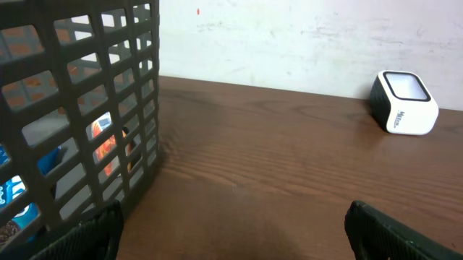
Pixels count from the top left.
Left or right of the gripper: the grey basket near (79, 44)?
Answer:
left
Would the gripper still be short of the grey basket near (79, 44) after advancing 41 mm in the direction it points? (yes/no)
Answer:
yes
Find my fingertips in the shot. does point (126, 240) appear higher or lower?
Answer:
lower
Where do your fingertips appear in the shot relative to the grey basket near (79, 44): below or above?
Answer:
below
